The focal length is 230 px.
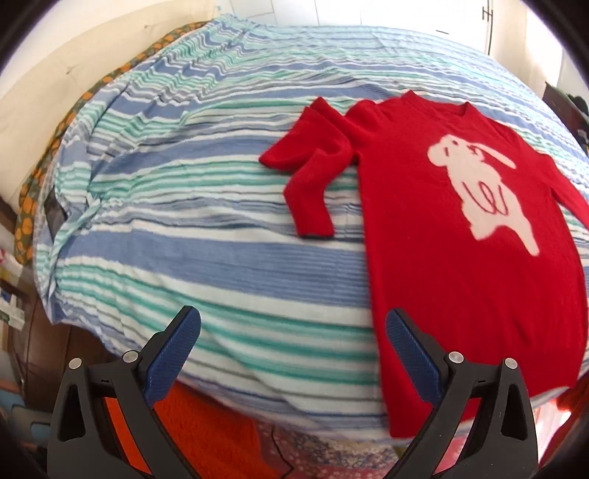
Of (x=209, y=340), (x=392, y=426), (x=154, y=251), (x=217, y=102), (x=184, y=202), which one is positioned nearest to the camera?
(x=392, y=426)

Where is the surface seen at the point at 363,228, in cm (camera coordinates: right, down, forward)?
(6.4, -1.3, 19.6)

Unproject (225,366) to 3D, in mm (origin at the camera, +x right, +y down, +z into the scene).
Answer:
(-54, 101, 161)

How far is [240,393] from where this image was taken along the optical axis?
15.3 centimetres

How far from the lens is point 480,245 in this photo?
0.538ft

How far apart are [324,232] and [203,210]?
0.147 metres

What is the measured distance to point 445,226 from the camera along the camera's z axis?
0.601ft

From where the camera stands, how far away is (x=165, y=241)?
239 millimetres

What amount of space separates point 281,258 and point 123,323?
0.202 meters

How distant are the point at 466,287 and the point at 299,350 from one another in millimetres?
151

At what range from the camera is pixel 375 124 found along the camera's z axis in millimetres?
287

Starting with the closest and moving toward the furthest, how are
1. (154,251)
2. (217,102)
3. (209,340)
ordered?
(209,340)
(154,251)
(217,102)

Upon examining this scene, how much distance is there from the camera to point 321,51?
21.82 inches

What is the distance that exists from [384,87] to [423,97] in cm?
8.4

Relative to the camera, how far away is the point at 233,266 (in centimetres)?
20.5

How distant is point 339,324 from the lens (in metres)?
0.167

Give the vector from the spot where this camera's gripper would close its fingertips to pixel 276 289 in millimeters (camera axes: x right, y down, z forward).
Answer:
(-13, 4, 57)

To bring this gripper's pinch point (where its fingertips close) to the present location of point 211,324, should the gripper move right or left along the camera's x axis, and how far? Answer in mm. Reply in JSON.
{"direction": "left", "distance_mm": 69}

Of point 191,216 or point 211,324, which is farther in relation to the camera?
point 191,216

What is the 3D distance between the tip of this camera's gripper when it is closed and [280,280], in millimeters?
61

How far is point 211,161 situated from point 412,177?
274 millimetres

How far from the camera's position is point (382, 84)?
36.8cm

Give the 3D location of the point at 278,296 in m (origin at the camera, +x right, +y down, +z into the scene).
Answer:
(-0.011, 0.044, 0.184)

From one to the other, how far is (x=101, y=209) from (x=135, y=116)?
258 mm

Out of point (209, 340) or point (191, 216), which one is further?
point (191, 216)

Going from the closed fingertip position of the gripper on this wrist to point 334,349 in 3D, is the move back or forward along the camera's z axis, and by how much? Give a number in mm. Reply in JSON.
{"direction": "forward", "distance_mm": 29}

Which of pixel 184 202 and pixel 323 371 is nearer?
pixel 323 371
